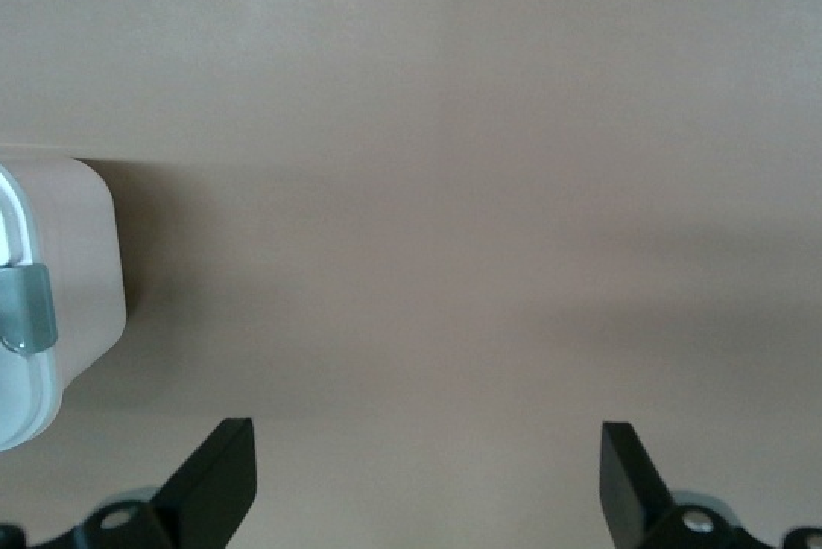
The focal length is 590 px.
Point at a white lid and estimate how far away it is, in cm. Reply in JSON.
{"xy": [22, 387], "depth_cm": 43.2}
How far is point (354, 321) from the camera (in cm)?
57.7
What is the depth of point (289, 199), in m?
0.55
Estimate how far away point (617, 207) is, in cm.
54.4
